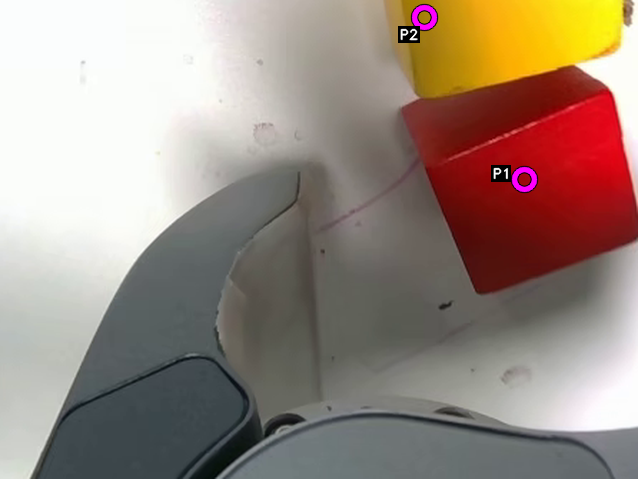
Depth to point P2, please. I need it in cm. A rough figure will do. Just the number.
11
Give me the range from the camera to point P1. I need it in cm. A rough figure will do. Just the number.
12
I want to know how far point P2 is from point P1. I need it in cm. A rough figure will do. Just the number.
4
